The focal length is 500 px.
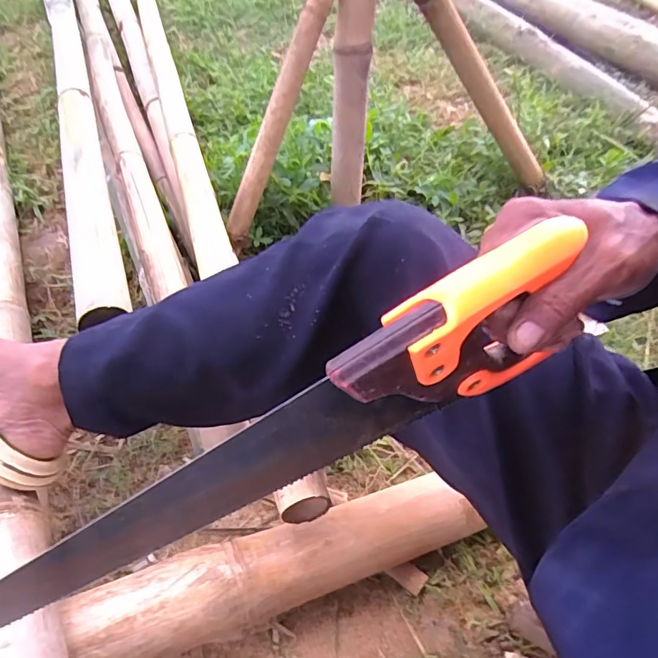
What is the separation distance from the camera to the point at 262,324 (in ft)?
1.480

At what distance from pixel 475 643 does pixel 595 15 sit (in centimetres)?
154.6

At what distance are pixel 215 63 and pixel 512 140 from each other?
32.56 inches

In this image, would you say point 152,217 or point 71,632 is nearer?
point 71,632

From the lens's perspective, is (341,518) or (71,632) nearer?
(71,632)

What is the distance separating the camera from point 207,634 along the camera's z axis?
460mm

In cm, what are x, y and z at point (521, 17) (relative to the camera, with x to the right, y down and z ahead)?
(48.6, -79.2, 148.0)

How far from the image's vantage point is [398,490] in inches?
24.47

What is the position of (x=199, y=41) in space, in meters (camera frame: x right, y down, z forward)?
(-0.366, -0.763, 1.440)

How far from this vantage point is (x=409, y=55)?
145.0 centimetres

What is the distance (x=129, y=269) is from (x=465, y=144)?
2.471 feet

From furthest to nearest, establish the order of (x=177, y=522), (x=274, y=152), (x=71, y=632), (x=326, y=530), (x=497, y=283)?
(x=274, y=152), (x=326, y=530), (x=71, y=632), (x=177, y=522), (x=497, y=283)

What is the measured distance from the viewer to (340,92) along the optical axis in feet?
2.668

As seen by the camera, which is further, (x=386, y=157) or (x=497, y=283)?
(x=386, y=157)

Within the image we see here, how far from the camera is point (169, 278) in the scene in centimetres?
62.6

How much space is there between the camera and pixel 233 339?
1.485ft

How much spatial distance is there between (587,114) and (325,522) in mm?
1093

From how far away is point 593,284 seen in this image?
0.270 m

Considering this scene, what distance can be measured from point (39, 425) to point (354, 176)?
2.182ft

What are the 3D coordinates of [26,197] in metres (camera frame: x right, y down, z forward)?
(-0.620, -0.259, 1.000)

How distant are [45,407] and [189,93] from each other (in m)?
1.051

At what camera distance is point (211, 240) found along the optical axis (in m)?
0.763

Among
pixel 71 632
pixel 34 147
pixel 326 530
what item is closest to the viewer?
pixel 71 632
